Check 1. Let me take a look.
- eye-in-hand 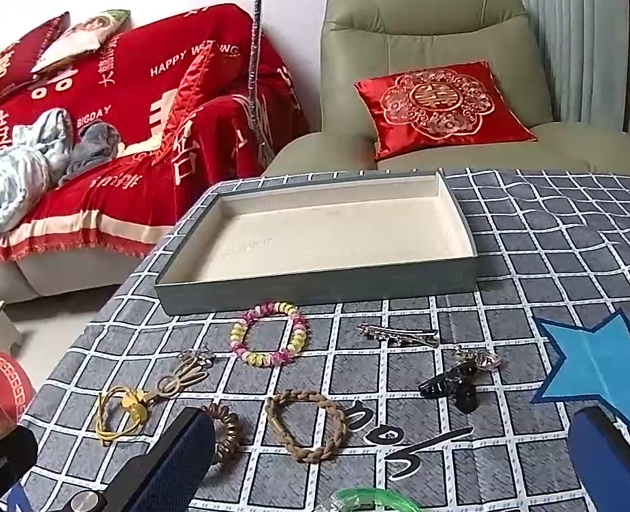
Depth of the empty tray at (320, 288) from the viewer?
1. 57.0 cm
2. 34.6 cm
2.

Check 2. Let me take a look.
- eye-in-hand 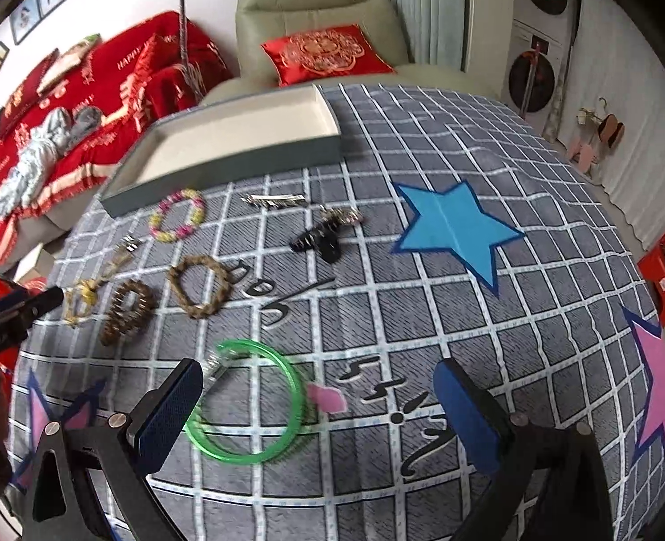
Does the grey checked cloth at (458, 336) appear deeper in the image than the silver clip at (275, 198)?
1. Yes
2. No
2.

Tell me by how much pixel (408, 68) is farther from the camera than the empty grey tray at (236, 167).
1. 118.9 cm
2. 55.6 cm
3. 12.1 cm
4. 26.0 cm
2.

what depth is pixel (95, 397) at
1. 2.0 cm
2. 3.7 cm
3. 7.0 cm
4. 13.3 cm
4.

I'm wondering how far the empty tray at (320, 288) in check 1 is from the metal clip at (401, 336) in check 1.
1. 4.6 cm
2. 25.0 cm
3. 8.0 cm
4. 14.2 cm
3.

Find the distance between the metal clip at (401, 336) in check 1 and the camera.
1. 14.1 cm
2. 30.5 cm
2.

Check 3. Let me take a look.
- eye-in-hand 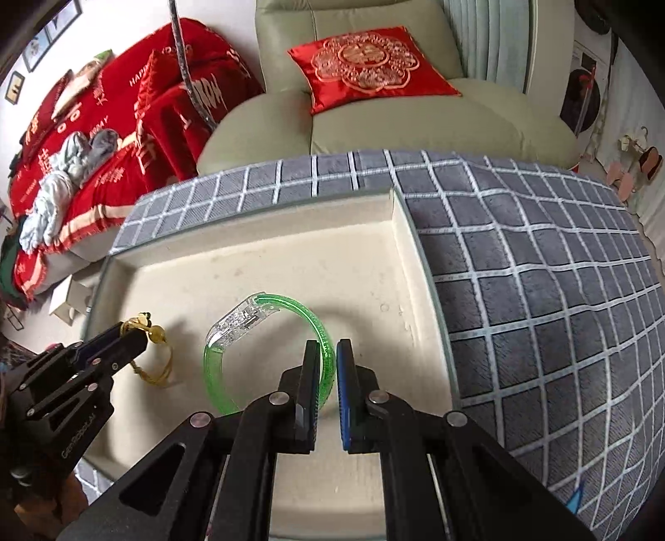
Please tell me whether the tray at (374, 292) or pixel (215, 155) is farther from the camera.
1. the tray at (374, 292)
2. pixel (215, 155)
2.

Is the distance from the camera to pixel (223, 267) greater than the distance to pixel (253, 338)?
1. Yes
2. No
1.

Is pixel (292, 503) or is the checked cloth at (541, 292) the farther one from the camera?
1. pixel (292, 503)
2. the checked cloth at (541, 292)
2.

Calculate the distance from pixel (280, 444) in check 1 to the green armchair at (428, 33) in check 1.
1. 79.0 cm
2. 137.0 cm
2.

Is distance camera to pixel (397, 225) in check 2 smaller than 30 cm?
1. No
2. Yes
2.

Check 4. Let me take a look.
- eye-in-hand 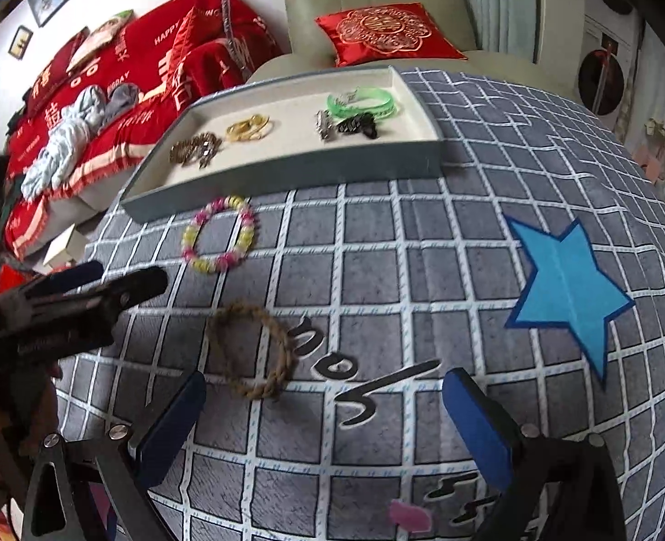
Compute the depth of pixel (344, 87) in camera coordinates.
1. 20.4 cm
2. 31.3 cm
2.

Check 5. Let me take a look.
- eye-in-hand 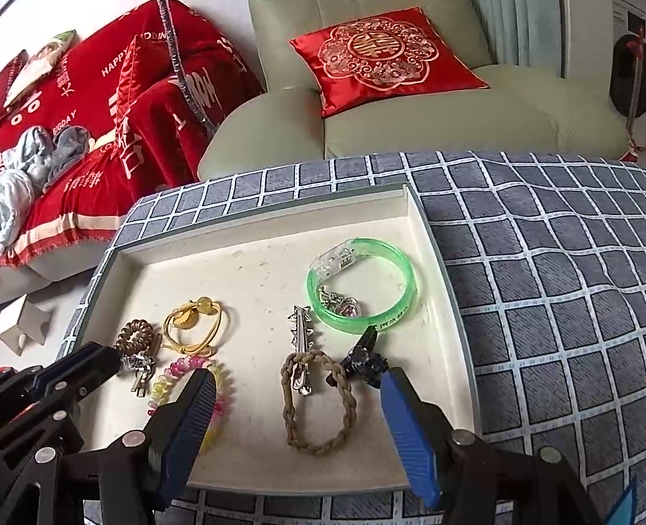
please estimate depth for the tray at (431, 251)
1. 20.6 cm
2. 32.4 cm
1.

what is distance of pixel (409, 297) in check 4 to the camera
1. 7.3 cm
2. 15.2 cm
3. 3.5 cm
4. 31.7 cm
2.

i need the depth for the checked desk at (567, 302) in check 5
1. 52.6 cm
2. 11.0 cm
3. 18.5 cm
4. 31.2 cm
3.

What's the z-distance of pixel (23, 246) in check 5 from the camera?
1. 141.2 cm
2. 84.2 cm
2.

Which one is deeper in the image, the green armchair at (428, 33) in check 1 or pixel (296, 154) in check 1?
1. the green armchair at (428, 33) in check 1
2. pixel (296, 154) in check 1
1.

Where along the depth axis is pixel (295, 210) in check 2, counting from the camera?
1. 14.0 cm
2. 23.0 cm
2.

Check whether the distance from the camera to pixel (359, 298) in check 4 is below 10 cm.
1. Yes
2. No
2.

